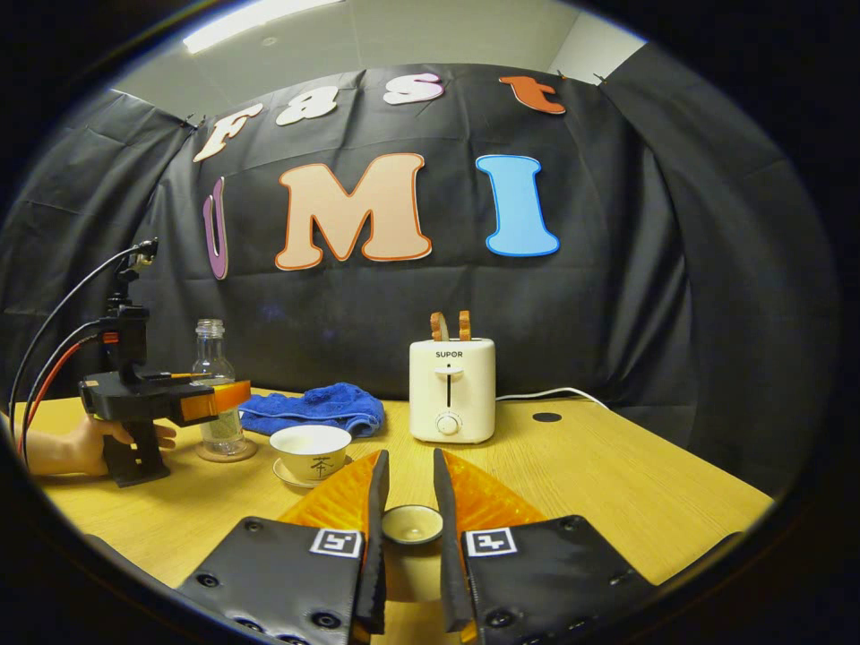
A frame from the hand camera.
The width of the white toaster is 4.9 in.
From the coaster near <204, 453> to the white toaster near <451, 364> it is 15.4 in.
